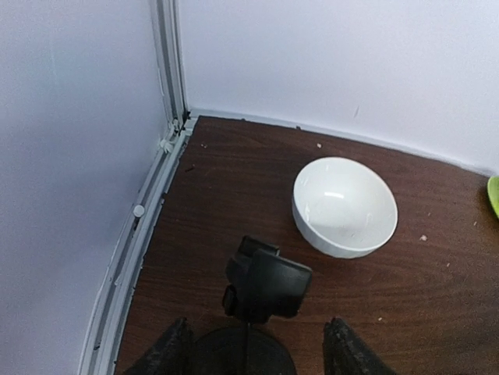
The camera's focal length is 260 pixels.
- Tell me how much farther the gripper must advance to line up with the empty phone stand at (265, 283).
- Roughly 1.3 cm ahead of the tips.
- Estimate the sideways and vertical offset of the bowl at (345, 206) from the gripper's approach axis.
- You'd move 10.5 cm right and 5.4 cm down.
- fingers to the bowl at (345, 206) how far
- That's about 24.5 cm.
